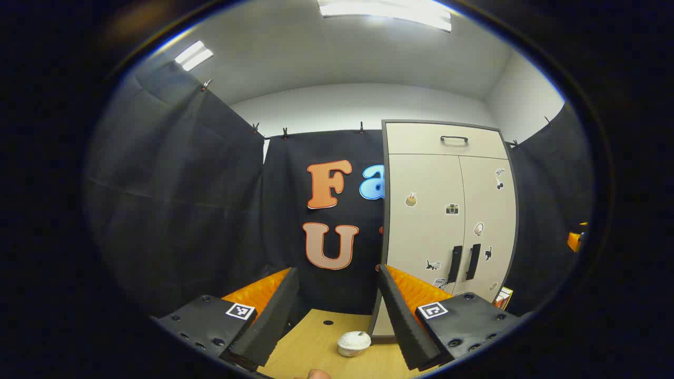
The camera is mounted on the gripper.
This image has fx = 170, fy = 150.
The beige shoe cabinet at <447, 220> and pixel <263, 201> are 1.065 m apart.
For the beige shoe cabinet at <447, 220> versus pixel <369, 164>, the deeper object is pixel <369, 164>.
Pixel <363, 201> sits 1.017 m from the camera.
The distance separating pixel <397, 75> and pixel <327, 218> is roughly 2.231 m.
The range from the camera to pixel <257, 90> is 1.908 m.
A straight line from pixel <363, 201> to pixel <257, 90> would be 2.453 m long.
